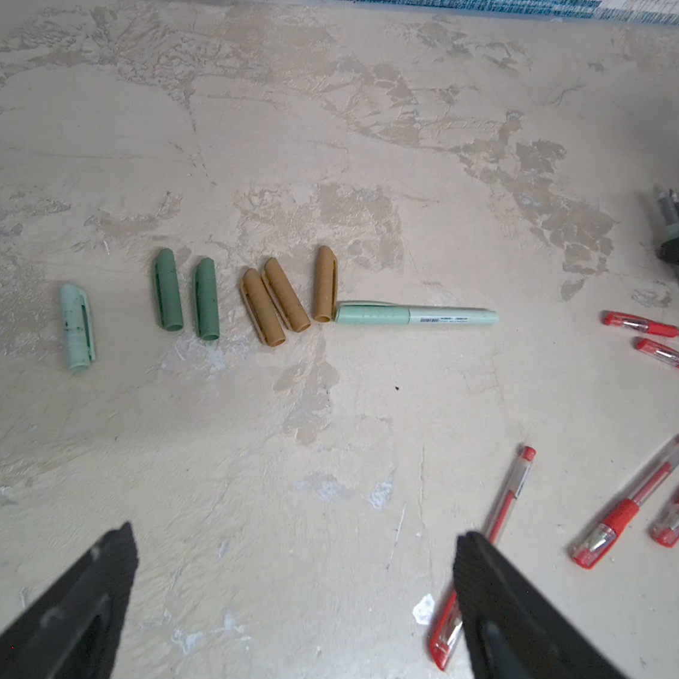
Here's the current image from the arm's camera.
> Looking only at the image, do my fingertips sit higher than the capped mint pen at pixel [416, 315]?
No
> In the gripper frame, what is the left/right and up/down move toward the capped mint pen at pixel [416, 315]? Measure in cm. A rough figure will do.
Right: 10 centimeters, then down: 5 centimeters
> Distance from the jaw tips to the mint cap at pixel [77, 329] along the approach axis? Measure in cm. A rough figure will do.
~18 centimeters
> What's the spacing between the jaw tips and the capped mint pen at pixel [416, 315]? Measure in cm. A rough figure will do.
~25 centimeters
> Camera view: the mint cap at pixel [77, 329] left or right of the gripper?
Left
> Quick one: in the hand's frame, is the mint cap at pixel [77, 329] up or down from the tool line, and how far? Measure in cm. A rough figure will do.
Down: 4 centimeters
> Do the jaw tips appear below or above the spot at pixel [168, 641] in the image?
Above
